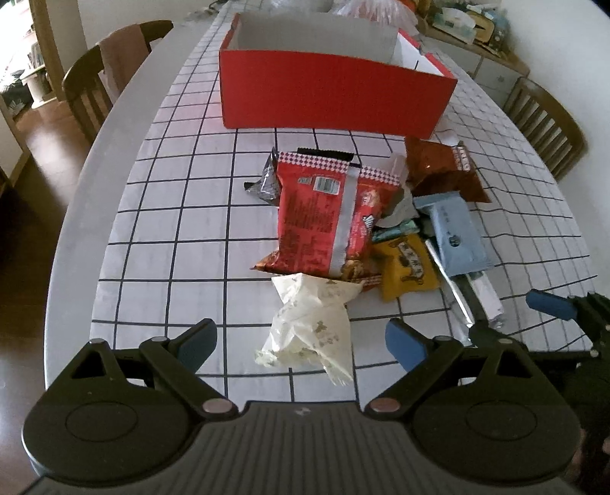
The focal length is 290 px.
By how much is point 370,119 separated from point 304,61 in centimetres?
11.6

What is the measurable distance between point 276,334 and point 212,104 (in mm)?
325

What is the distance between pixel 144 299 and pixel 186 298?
38 millimetres

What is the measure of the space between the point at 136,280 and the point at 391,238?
0.725 ft

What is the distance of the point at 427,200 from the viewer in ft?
0.792

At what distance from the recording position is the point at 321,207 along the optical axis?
0.692ft

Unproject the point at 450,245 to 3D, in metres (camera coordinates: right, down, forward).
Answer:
(0.126, -0.006, 0.220)

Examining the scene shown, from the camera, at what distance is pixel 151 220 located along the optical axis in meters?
0.242

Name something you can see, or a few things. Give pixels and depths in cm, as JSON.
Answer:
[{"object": "cream wrapper", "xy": [309, 324], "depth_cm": 16.7}, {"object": "empty red box", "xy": [332, 95], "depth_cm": 28.1}, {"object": "grid-patterned tablecloth", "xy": [183, 213], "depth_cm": 24.8}]

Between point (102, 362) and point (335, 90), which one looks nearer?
point (102, 362)

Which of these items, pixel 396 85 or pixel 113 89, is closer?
pixel 396 85

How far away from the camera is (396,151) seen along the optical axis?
0.325m

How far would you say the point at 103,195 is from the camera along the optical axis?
25.1 cm

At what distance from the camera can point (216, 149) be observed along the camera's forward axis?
0.968 feet

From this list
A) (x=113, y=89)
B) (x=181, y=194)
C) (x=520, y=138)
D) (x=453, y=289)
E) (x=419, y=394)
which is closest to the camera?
(x=419, y=394)

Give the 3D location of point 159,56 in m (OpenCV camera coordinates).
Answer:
(-0.302, -0.420, 0.442)

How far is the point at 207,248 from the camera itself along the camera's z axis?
23.3 centimetres

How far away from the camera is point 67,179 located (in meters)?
1.224
